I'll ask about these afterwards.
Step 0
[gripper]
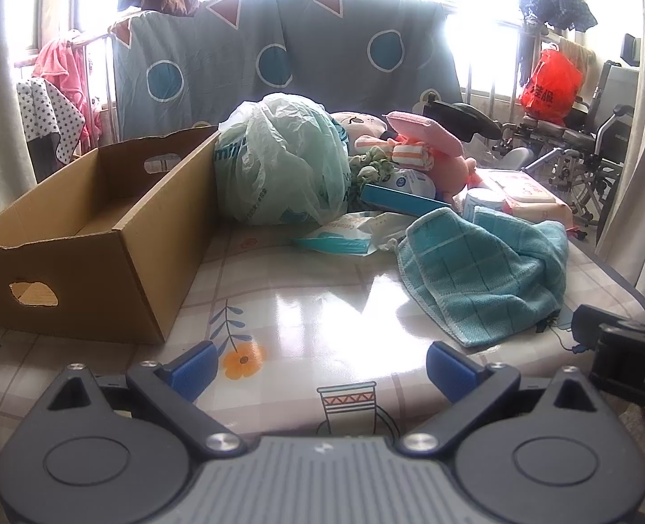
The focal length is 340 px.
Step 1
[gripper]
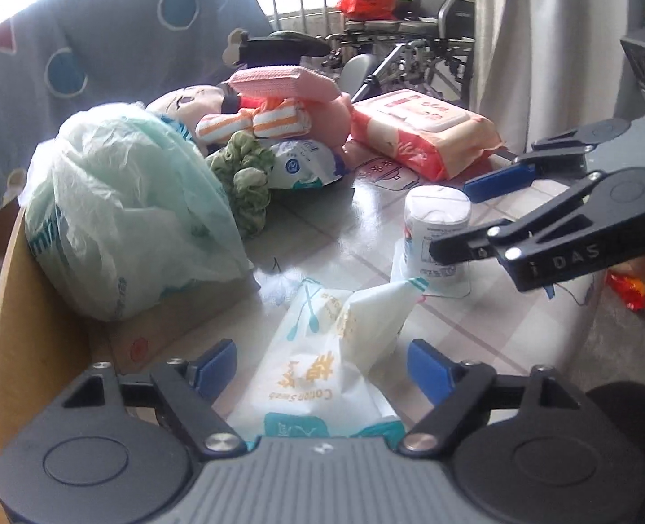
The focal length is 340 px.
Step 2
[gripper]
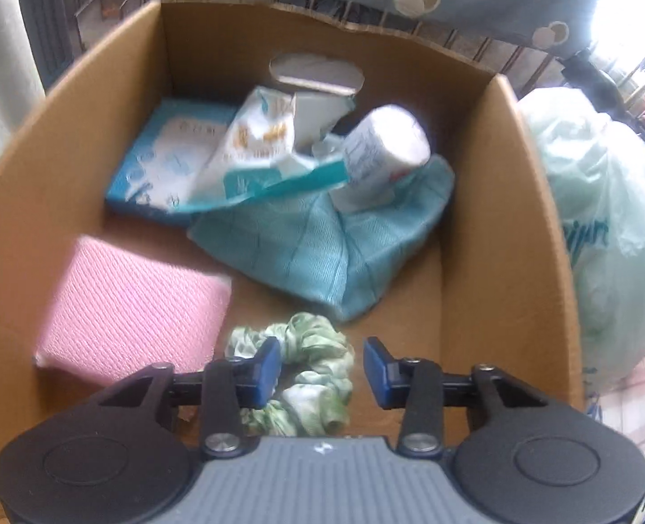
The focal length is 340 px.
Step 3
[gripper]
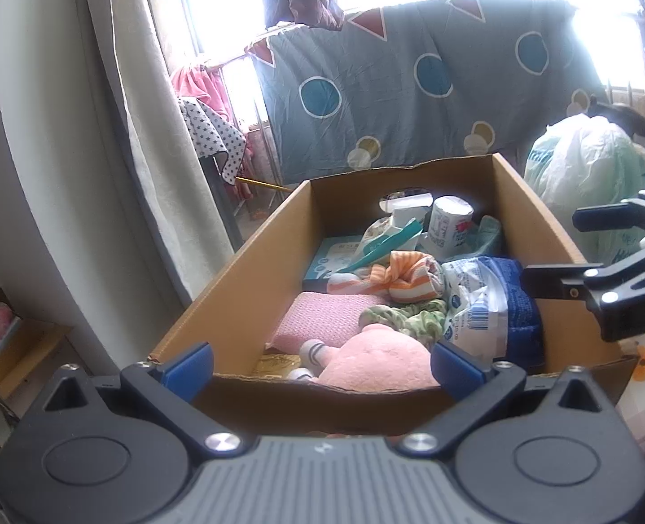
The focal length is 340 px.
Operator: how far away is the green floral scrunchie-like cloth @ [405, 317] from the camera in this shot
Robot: Approximately 29.9 cm.
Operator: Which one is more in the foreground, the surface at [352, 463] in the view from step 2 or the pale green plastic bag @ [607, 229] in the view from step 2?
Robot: The closer one is the surface at [352, 463] in the view from step 2.
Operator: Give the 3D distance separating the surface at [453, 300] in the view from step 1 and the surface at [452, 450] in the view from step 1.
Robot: 18.9 cm
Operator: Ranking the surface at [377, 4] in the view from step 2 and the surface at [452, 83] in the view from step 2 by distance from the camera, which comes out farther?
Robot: I'd go with the surface at [377, 4] in the view from step 2.
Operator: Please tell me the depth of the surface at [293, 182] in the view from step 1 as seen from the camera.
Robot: It's about 30.3 cm away.
